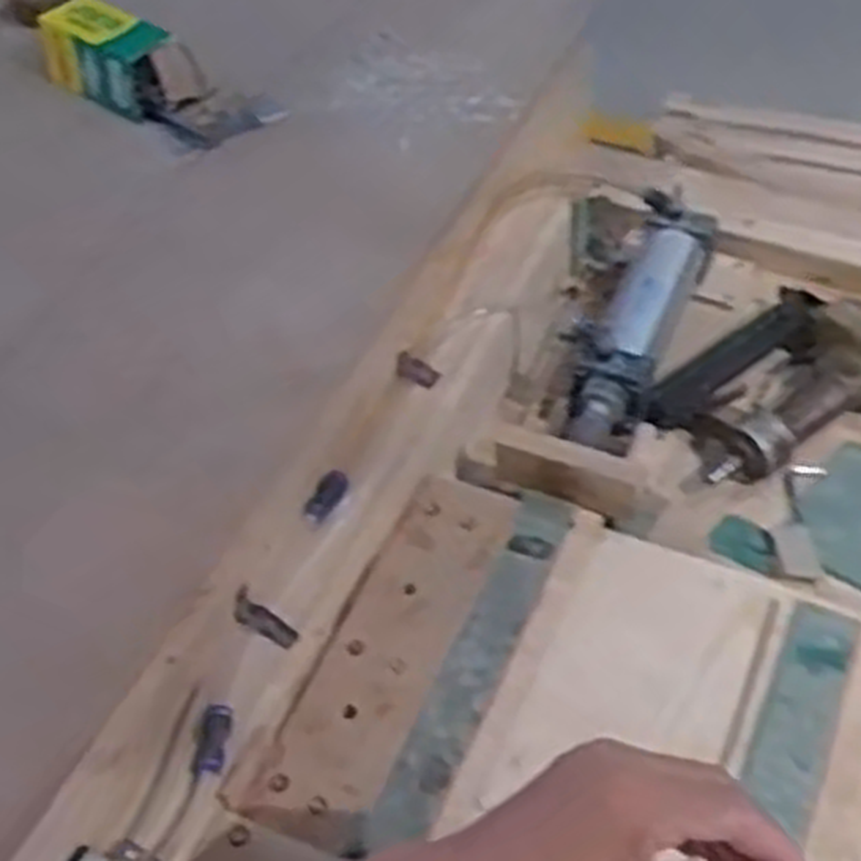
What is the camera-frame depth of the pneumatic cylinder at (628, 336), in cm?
102.3
